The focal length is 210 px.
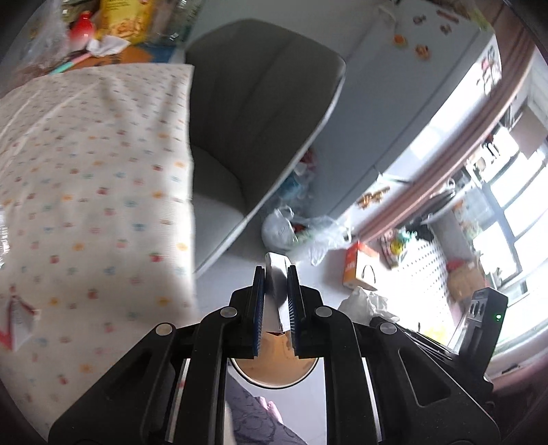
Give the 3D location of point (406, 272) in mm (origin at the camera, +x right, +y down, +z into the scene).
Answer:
(1093, 438, 1447)

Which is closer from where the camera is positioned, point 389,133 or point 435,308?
point 389,133

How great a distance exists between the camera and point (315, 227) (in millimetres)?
1002

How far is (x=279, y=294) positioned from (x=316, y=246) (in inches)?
31.99

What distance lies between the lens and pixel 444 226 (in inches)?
82.19

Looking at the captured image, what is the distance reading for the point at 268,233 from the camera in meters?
0.939

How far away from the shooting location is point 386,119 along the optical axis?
27.35 inches

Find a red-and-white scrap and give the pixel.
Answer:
(17,322)

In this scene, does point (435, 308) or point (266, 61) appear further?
point (435, 308)

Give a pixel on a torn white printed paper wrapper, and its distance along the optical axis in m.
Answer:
(274, 294), 0.108 m

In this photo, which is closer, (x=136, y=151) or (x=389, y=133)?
(x=136, y=151)

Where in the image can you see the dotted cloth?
[85,170]

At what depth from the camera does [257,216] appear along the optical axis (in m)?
1.149

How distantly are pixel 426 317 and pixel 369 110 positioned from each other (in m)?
1.628

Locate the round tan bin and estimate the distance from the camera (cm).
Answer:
(274, 371), 48.6 cm

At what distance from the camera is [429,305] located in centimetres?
136.3

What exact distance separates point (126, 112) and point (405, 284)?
1810mm

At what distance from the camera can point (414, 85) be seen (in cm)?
54.3

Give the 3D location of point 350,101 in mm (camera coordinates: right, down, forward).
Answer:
(358, -551, 826)

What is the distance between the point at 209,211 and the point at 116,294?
1.409ft

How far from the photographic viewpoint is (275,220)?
90.9 cm
